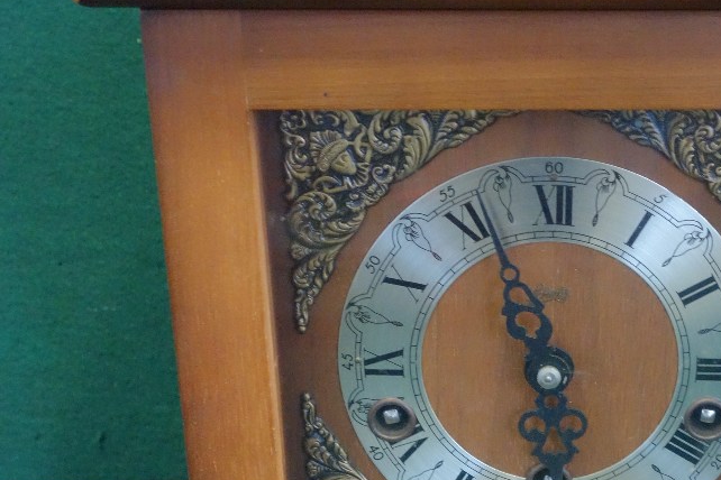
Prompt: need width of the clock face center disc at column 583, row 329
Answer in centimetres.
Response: Approx. 7.2 cm.

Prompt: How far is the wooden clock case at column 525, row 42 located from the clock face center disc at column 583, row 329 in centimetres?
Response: Approx. 8.5 cm.

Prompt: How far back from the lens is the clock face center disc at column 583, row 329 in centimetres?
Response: Approx. 52.0 cm.

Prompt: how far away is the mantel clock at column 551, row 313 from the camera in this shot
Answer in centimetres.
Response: Approx. 51.8 cm.

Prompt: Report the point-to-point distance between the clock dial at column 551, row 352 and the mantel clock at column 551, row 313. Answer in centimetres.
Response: Approx. 1.1 cm.

